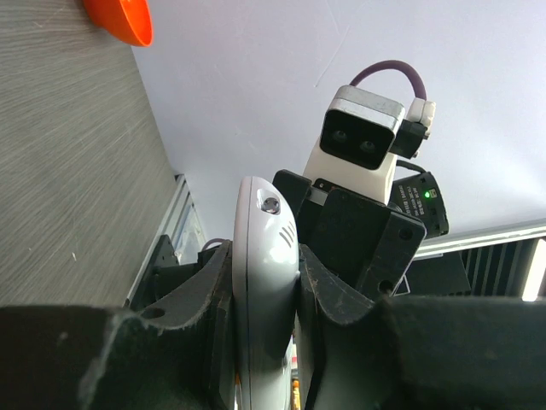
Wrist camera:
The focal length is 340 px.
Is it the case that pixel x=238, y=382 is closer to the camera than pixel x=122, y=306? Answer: Yes
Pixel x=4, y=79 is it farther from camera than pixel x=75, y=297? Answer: No
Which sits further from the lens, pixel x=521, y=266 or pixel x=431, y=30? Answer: Pixel x=521, y=266
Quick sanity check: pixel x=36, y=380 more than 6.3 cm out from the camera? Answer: No
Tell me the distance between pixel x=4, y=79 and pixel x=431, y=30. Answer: Approximately 64.2 cm
